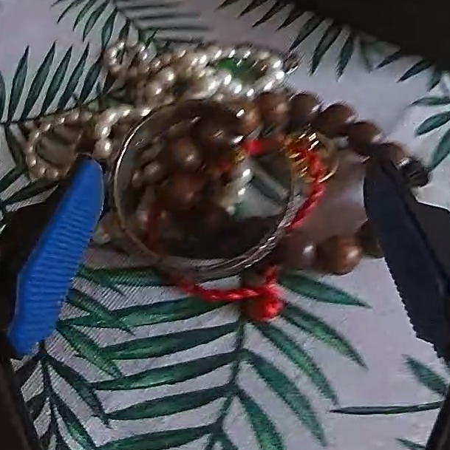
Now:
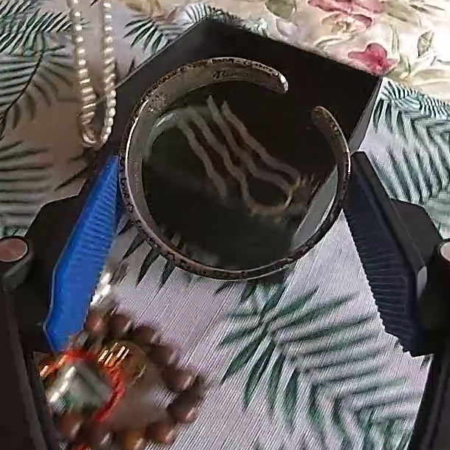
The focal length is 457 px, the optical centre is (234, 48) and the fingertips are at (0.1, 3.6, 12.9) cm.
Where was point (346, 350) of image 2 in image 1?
out of view
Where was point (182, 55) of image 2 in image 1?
out of view
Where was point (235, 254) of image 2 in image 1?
[414, 45]
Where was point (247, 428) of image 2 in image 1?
out of view
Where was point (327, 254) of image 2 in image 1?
out of view
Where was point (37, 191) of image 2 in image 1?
out of view
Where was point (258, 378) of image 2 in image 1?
out of view
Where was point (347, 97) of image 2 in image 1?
out of view
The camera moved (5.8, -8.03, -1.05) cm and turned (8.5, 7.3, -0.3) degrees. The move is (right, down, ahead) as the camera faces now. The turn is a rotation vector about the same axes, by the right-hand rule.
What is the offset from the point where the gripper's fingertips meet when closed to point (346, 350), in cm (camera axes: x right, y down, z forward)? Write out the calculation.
Same point in image 1: out of view, so can't triangulate
Depth ~ 17.8 cm
Right of the camera ~ 5.4 cm
Down from the camera ~ 14.4 cm
Offset = (right, down, depth) - fingertips = (5.4, 14.4, 17.8) - (0.1, 3.6, 12.9) = (5.3, 10.8, 4.9) cm
Between the fingers? no
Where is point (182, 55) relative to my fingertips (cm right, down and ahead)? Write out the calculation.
Same point in image 1: out of view, so can't triangulate
Depth ~ 29.6 cm
Right of the camera = (x - centre x) * depth / focal length = (182 - 234) * 29.6 / 457 = -3.4 cm
Down from the camera = (y - centre y) * depth / focal length = (55 - 48) * 29.6 / 457 = 0.5 cm
Offset = (right, down, depth) - fingertips = (-3.4, 0.5, 29.6) - (0.1, 3.6, 12.9) = (-3.5, -3.1, 16.7) cm
Between the fingers? no
